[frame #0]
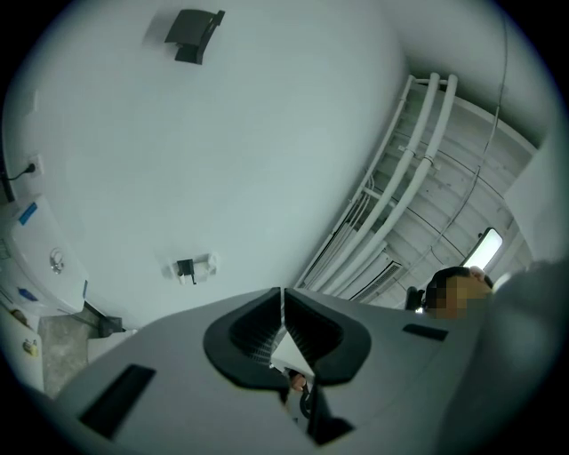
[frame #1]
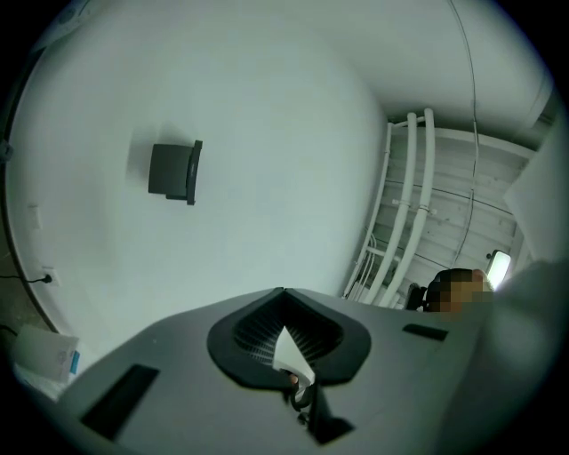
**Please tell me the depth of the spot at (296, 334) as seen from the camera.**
It's roughly 8.9 centimeters from the lens.

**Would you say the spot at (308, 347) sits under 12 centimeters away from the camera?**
Yes.

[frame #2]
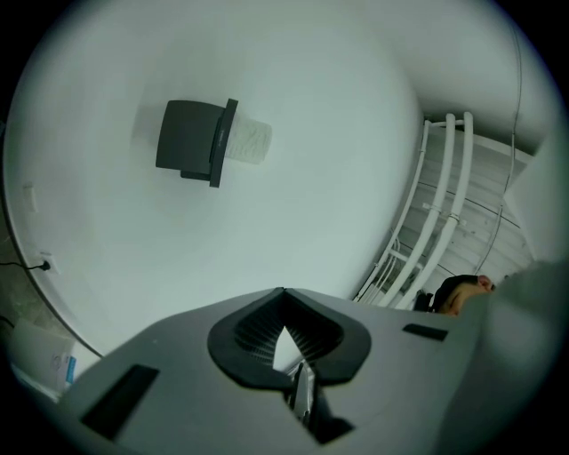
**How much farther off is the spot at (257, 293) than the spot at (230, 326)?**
The gap is 4.0 centimeters.

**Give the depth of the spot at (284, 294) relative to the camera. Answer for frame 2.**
Roughly 9.9 centimeters.

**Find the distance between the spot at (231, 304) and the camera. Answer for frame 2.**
Somewhere near 7.8 centimeters.

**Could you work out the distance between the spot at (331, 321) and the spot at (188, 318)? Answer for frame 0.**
Straight line: 7.8 centimeters.

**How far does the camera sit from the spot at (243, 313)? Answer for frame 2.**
Approximately 6.8 centimeters.

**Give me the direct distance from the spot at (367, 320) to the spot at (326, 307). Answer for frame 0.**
Straight line: 2.4 centimeters.

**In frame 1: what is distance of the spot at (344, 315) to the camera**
6.4 centimeters.

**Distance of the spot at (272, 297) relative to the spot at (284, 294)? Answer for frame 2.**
Straight line: 1.2 centimeters.

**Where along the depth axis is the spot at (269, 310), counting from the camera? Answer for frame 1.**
Its depth is about 8.6 centimeters.

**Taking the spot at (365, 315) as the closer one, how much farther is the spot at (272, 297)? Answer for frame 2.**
It's 3.0 centimeters deeper.

